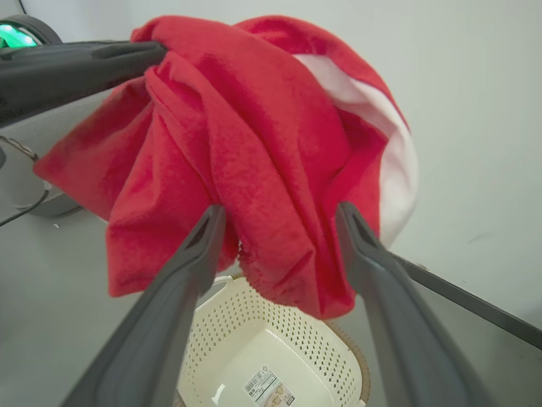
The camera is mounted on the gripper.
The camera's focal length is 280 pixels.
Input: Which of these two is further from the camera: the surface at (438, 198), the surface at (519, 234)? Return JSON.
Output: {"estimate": "surface at (438, 198)"}
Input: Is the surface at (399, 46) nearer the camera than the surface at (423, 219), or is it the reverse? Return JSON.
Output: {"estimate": "surface at (399, 46)"}
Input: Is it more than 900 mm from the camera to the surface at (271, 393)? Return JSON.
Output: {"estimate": false}
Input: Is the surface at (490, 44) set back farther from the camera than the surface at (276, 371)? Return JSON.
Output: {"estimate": false}
